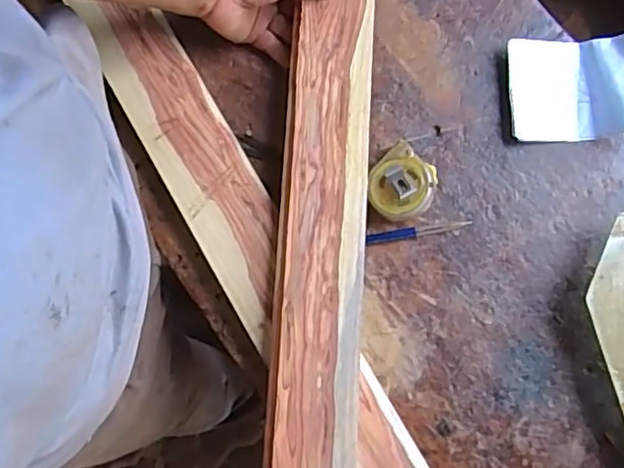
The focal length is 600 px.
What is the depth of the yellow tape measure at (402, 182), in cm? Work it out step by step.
Endpoints: (428, 162), (379, 216)
True span ≈ 7.2 cm
Span in pixels = sqrt((428 - 379)^2 + (216 - 162)^2) = 73 px
Depth = focal length * true span / span in pixels = 600 * 7.2 / 73 = 59.2 cm
